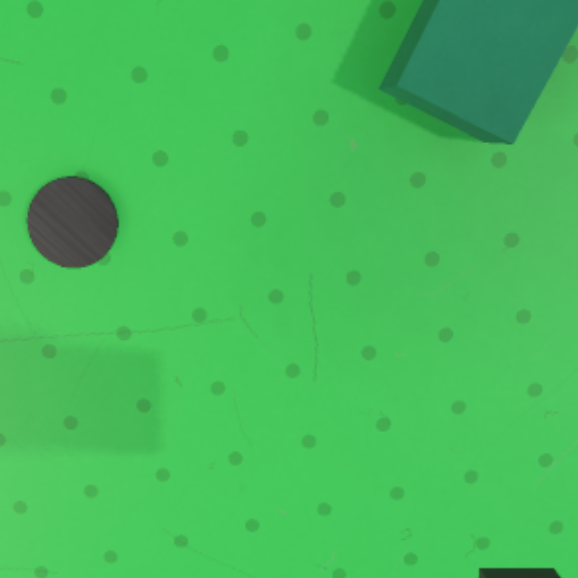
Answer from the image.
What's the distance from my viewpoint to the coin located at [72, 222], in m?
0.182 meters
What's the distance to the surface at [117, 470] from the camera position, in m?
0.194 meters
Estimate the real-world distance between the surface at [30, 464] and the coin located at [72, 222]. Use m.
0.053 meters
